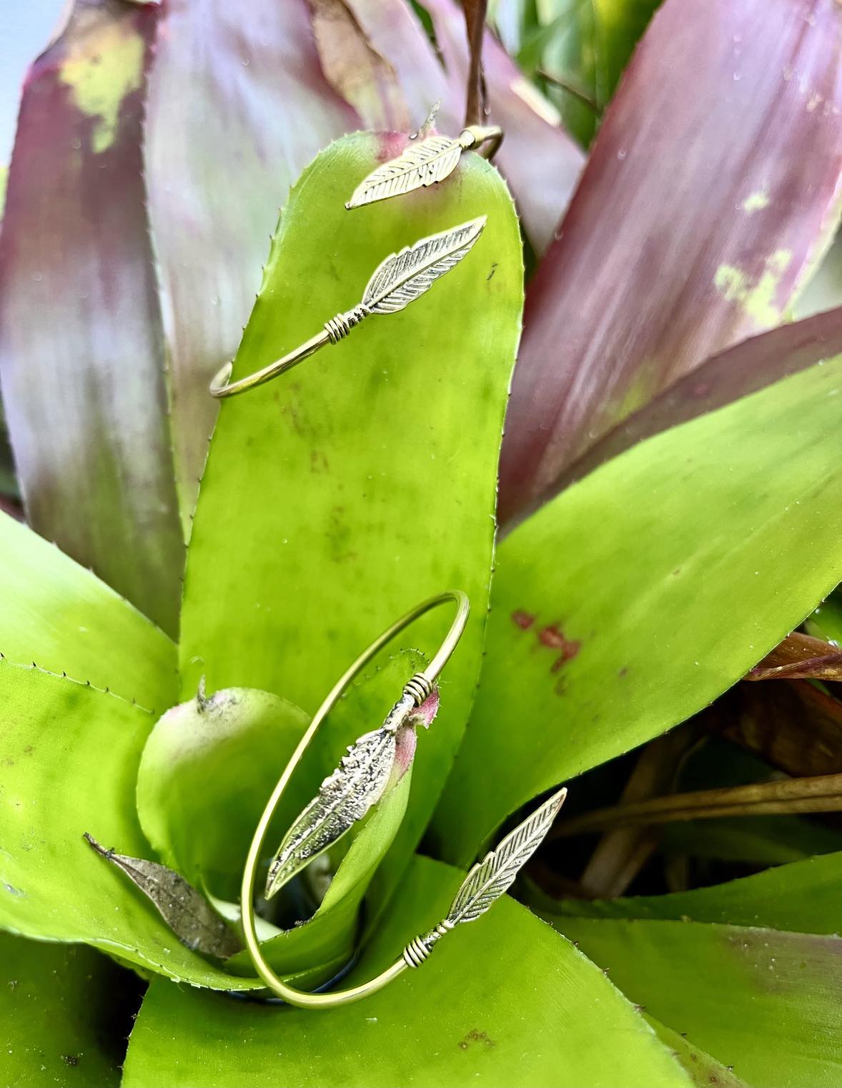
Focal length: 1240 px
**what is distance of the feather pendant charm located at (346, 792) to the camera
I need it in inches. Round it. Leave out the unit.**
7

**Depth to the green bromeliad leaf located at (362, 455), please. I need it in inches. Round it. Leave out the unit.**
9

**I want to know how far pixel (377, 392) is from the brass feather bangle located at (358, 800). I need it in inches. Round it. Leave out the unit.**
3

